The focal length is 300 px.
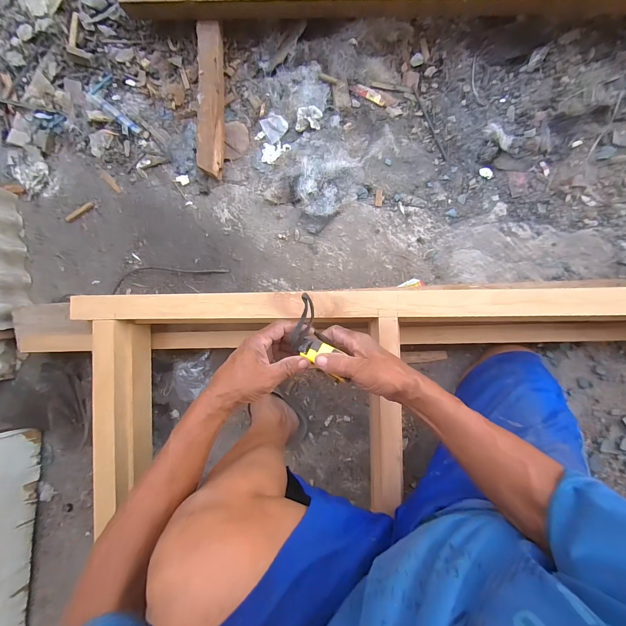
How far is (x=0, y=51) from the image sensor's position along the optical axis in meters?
0.769

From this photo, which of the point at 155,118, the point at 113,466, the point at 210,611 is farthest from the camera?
the point at 155,118

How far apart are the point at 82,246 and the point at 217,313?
0.503 meters

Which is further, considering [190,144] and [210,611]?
[190,144]

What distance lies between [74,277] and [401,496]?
885mm

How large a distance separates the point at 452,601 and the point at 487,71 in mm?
960

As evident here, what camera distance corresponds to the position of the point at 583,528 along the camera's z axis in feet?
0.865

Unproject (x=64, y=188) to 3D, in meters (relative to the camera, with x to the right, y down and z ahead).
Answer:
(-0.634, -0.317, 0.777)

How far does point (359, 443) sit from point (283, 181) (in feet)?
2.073

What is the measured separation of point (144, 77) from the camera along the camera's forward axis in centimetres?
74.2

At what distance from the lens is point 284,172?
0.711 meters

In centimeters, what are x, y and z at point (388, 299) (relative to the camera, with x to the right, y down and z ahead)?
(12.9, -2.3, 52.4)

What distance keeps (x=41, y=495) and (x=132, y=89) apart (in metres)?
1.020

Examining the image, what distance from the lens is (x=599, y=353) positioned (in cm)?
66.3

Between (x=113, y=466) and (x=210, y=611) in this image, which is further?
(x=113, y=466)

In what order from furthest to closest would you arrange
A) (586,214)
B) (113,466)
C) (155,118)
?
(155,118)
(586,214)
(113,466)

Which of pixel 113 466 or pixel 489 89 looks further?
pixel 489 89

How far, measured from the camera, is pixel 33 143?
2.543 feet

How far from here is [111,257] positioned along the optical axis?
2.491 ft

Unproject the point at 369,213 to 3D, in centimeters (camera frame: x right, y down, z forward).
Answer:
(12.9, -22.8, 69.8)

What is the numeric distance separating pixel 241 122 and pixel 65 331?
2.136 ft

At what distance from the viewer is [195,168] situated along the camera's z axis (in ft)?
2.418

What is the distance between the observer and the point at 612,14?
2.126ft
